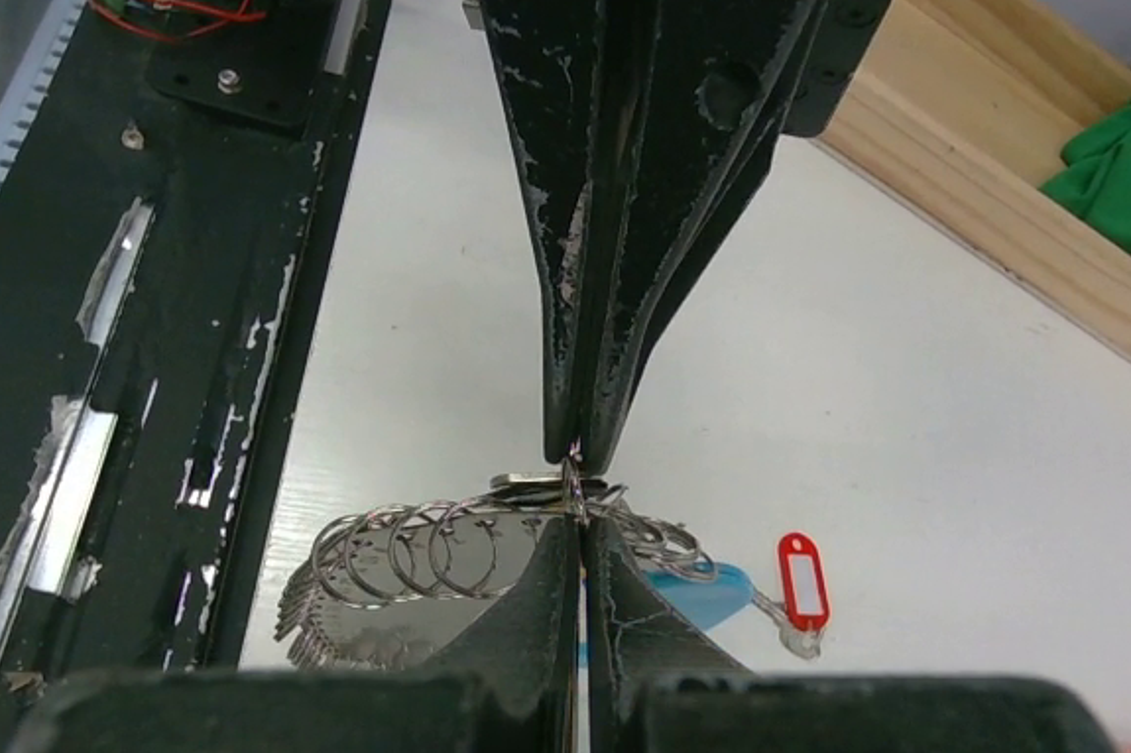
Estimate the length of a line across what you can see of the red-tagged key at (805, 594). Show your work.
True size ≈ 4.7 cm
Edges: (798, 534), (810, 630)
Apparent size = √((810 - 798)² + (630 - 534)²) = 97 px
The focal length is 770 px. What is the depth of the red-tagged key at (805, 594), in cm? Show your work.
Distance = focal length × true size / apparent size = 770 × 4.7 / 97 = 37.3 cm
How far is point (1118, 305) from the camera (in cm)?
50.8
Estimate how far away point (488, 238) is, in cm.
38.6
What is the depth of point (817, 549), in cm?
38.0
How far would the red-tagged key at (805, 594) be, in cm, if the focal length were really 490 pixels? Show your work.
Distance = focal length × true size / apparent size = 490 × 4.7 / 97 = 23.7 cm
